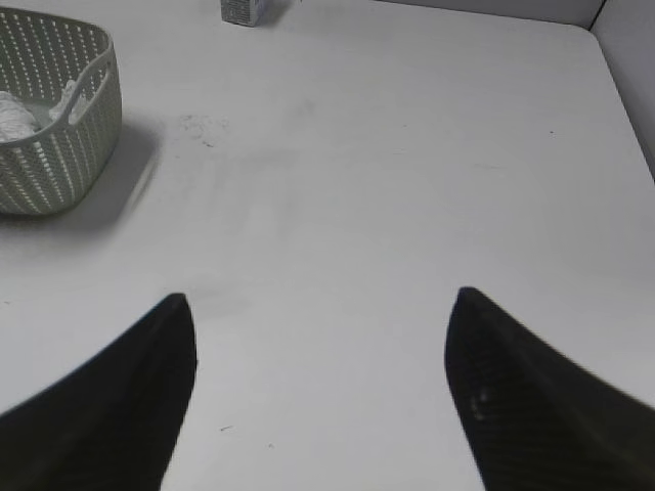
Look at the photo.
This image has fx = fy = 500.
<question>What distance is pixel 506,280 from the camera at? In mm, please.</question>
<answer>About 381 millimetres.</answer>
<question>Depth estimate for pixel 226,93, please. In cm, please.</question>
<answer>About 49.7 centimetres.</answer>
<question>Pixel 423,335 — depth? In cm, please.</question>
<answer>About 34.8 centimetres.</answer>
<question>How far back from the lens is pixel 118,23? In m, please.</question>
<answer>About 0.558 metres.</answer>
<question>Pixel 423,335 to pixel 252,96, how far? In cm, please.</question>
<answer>About 28.9 centimetres.</answer>
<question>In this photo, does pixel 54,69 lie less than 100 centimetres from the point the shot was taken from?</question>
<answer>Yes.</answer>
